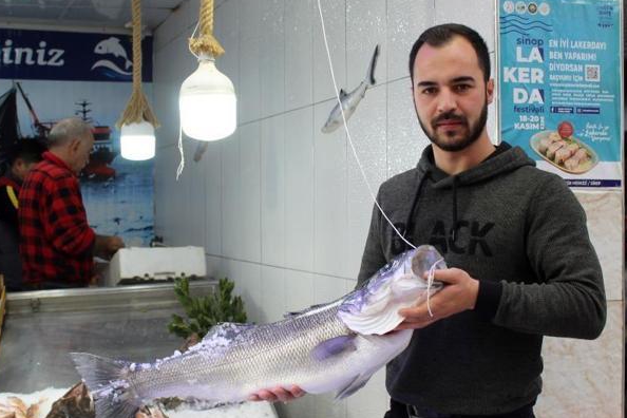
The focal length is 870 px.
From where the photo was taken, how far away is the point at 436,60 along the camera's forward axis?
2294 millimetres

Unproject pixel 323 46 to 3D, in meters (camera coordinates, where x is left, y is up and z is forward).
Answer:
(-0.05, 0.85, 4.63)

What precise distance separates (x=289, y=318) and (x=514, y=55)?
1387mm

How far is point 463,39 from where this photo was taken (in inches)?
90.5

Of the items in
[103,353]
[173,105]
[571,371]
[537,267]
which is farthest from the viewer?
[173,105]

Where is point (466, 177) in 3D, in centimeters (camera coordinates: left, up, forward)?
(-40, 8, 230)

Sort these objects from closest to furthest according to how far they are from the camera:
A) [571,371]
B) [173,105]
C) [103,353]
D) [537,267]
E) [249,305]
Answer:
[537,267] < [571,371] < [103,353] < [249,305] < [173,105]

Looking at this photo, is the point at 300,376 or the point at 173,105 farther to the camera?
the point at 173,105

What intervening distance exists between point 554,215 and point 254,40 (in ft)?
12.7

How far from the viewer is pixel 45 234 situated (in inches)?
231

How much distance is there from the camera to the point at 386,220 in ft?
8.31

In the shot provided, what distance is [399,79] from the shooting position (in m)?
3.76

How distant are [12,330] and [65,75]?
410 cm

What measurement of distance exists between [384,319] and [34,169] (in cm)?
439

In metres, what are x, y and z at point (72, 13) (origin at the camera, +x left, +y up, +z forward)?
(2.19, 1.78, 7.97)

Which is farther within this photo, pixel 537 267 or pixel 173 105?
pixel 173 105

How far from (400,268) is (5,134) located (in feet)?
22.8

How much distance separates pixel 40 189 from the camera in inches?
229

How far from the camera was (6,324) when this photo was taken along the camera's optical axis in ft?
16.4

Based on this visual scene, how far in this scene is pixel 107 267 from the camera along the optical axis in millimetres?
6572

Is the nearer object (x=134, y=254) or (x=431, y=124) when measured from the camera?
(x=431, y=124)

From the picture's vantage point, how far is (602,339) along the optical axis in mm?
3261

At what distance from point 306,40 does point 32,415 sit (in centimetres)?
242
